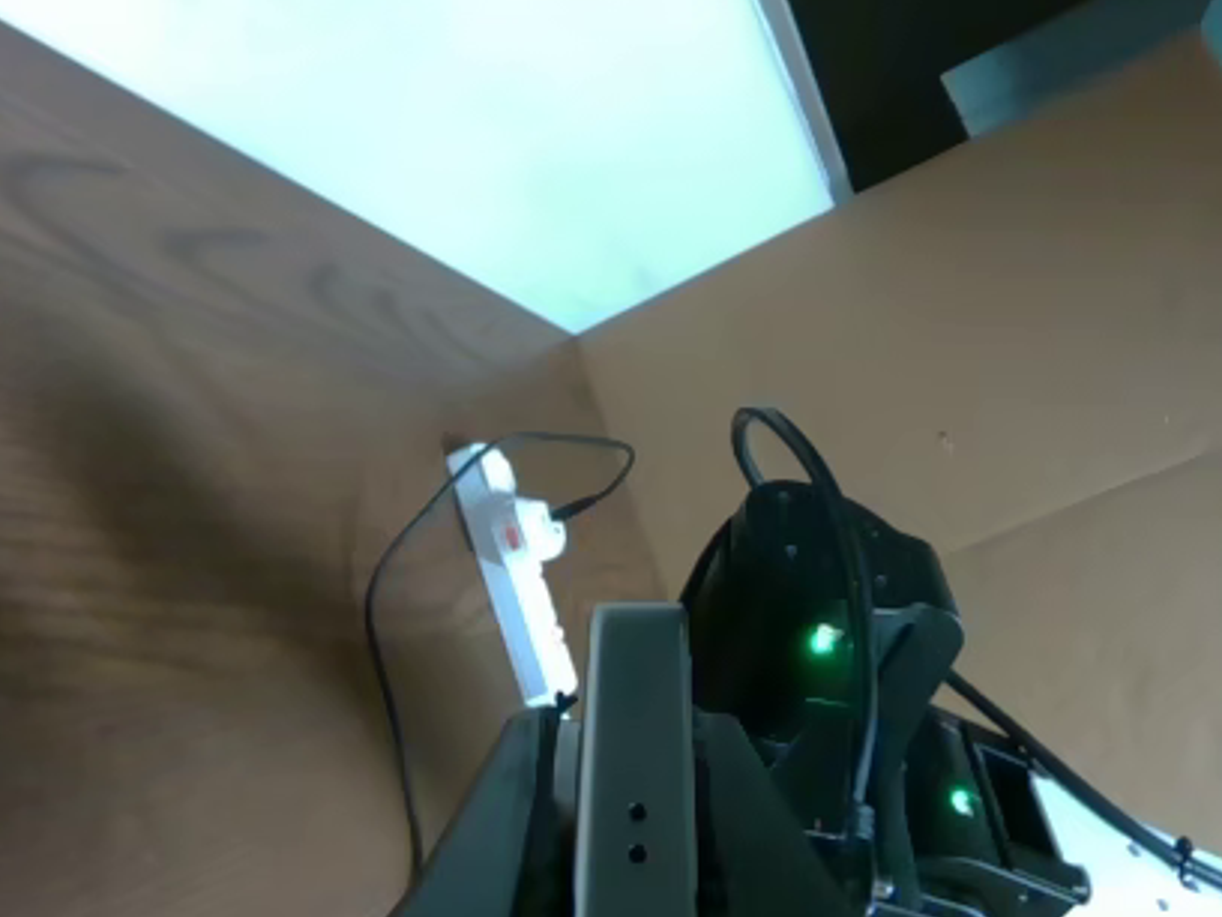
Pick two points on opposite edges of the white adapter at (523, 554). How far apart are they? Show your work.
Physical span ≈ 20.1 cm
Edges: (489, 449), (568, 691)
Span in pixels = √((568 − 489)² + (691 − 449)²) = 255 px
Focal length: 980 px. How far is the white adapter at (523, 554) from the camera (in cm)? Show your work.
Distance = focal length × physical span ÷ span in pixels = 980 × 20.1 ÷ 255 = 77.2 cm
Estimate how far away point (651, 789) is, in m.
0.077
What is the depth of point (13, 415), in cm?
41.5
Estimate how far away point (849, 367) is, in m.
1.114
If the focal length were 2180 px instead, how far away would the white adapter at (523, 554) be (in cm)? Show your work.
Distance = focal length × physical span ÷ span in pixels = 2180 × 20.1 ÷ 255 = 171.8 cm
